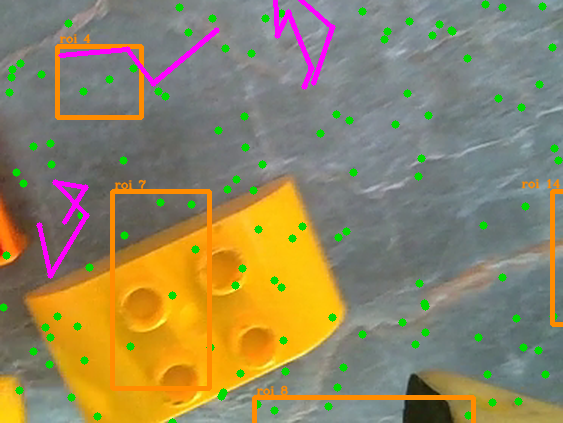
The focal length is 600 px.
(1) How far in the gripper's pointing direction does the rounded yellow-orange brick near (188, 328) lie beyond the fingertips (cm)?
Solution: 2.1
